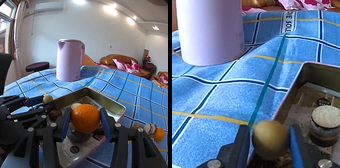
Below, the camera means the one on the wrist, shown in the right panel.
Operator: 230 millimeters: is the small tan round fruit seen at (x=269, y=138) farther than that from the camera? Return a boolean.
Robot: False
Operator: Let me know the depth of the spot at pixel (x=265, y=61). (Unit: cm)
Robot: 31.6 centimeters
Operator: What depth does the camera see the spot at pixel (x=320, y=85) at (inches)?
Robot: 9.5 inches
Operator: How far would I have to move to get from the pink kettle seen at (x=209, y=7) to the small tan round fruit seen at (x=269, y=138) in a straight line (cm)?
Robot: 25.4 centimeters
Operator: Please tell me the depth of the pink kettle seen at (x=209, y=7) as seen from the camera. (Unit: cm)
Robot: 28.1 centimeters
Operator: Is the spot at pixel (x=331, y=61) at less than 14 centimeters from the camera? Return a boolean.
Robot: False
